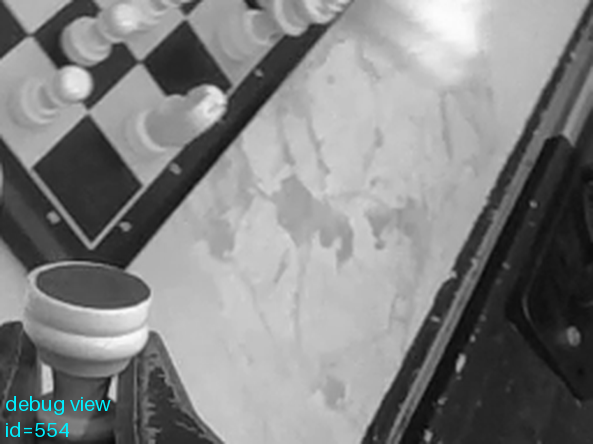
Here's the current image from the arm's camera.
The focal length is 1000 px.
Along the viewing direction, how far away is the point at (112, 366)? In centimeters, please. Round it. about 12 centimetres
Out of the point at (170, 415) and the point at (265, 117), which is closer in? the point at (170, 415)
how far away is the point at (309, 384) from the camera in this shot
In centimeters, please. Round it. about 40 centimetres
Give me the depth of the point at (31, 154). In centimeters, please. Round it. about 30 centimetres
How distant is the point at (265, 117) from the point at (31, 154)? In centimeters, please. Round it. about 13 centimetres
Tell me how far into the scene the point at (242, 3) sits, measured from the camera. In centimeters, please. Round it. about 39 centimetres
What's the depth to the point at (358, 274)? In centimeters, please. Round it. about 44 centimetres
